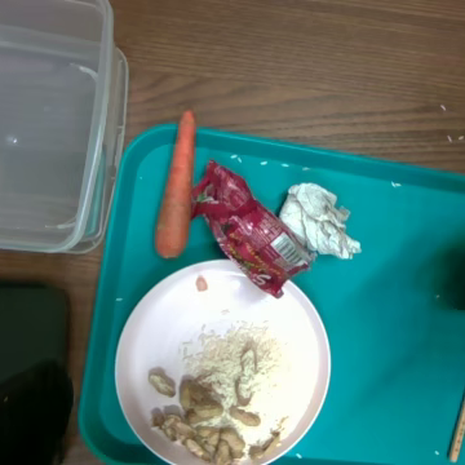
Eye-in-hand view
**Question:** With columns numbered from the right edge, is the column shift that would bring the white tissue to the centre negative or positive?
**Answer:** Positive

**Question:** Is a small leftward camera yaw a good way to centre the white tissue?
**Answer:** No

